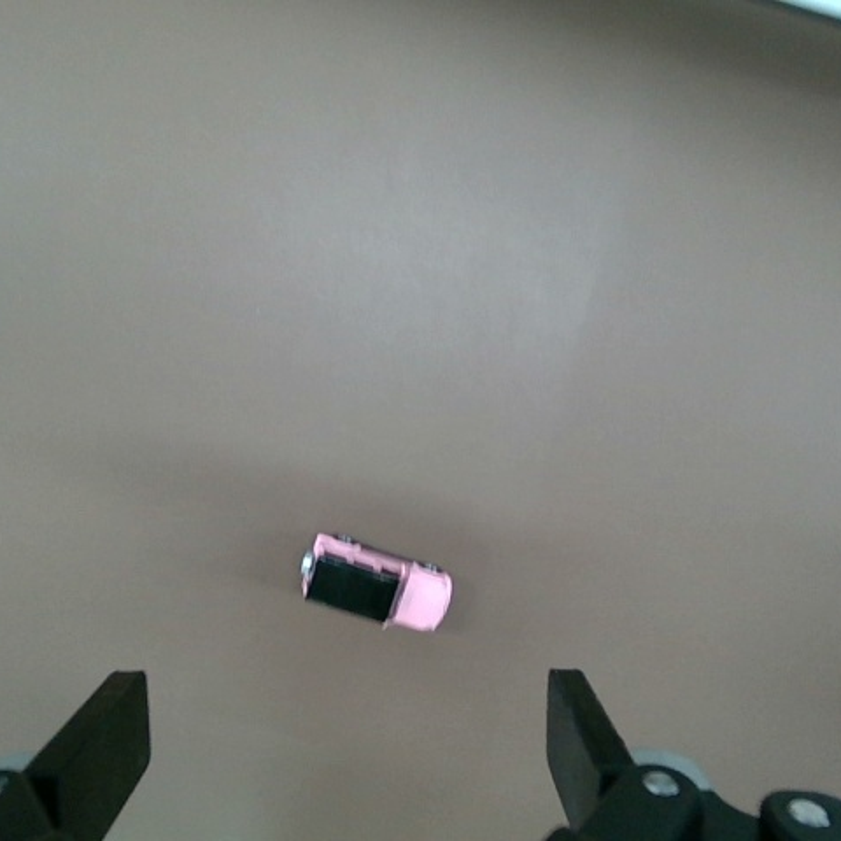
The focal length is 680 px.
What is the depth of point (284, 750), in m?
0.631
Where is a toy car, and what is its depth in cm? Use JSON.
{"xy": [349, 577], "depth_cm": 55.6}
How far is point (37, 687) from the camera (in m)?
0.624
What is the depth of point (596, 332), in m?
0.587
